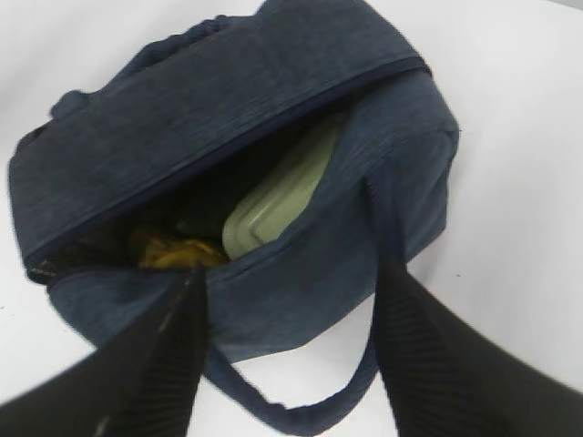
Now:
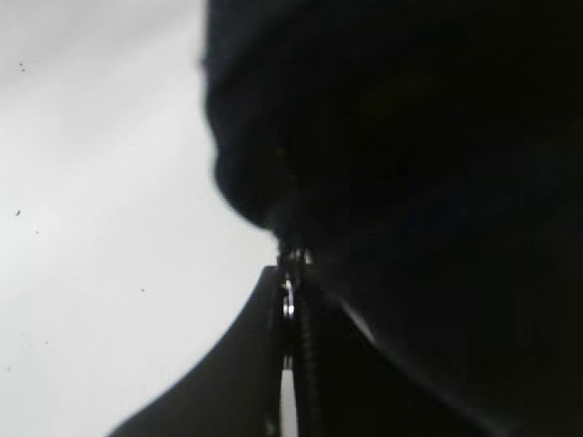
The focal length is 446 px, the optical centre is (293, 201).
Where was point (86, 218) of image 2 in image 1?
[34, 307]
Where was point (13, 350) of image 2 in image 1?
[7, 375]
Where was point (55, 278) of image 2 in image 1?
[22, 338]
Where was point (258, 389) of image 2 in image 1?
on the gripper
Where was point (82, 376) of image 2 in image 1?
[40, 380]
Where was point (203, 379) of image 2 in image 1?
on the gripper
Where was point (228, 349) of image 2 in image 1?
on the gripper
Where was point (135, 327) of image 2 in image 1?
[62, 353]
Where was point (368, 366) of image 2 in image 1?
on the gripper
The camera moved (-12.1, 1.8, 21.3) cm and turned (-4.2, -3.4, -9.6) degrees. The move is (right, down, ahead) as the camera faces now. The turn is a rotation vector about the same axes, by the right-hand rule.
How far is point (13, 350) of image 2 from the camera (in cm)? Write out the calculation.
Same point in image 1: (7, 375)
Lens distortion: small
Without the rotation = (7, 375) rotated by (4.2, 3.4, 9.6) degrees = (28, 288)
Disparity in y = 288 - 350 = -62 px
Pixels from centre = 288 - 201 = 87 px
Depth = (focal length · move down - pixels from centre · move ahead) / disparity = (446 · 1.8 - 87 · 21.3) / (-62) = (802.8 - 1853.1) / (-62) = -1050.3 / (-62) = 16.9 cm
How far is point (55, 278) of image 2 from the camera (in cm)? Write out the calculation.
Same point in image 1: (22, 338)
Lens distortion: small
Without the rotation = (22, 338) rotated by (4.2, 3.4, 9.6) degrees = (46, 257)
Disparity in y = 257 - 278 = -21 px
Pixels from centre = 257 - 201 = 56 px
Depth = (focal length · move down - pixels from centre · move ahead) / disparity = (446 · 1.8 - 56 · 21.3) / (-21) = (802.8 - 1192.8) / (-21) = -390 / (-21) = 18.6 cm
